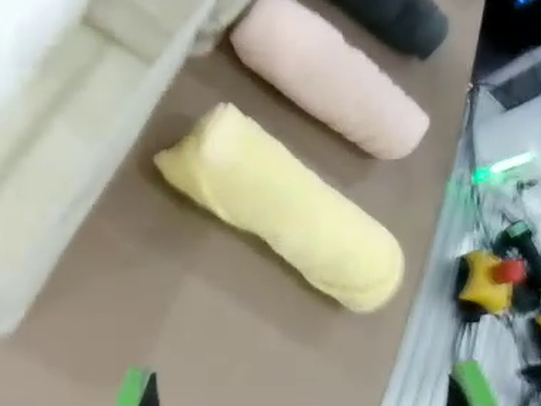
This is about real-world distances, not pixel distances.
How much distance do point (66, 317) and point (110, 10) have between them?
256 millimetres

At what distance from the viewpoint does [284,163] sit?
0.40 meters

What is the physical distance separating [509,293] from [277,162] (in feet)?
1.72

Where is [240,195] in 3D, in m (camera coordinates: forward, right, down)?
(0.388, -0.023, -0.006)

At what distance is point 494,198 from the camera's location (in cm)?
86.0

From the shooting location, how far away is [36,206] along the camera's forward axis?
1.190 ft

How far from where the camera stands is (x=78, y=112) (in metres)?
0.40

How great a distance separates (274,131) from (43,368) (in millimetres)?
303

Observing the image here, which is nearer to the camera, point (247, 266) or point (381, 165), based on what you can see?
point (247, 266)

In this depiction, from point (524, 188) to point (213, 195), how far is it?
711 millimetres

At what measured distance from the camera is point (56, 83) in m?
0.40

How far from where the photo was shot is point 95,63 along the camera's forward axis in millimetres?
423

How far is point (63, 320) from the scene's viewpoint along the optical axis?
348 mm

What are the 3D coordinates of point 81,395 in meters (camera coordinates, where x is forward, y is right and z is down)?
(0.336, -0.137, 0.136)

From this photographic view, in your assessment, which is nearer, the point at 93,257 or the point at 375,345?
the point at 93,257

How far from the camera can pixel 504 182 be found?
0.87m

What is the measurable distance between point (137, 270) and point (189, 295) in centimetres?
4.7

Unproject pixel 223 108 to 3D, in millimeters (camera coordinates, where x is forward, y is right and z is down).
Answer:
(398, -37, -74)

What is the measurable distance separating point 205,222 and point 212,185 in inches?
2.25

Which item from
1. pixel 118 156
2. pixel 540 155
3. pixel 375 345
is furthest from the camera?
pixel 540 155

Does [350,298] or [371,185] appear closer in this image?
[350,298]

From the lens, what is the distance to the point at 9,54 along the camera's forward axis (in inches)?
13.17

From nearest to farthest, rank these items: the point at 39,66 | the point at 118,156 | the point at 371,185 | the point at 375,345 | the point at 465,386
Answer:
the point at 465,386, the point at 118,156, the point at 39,66, the point at 375,345, the point at 371,185
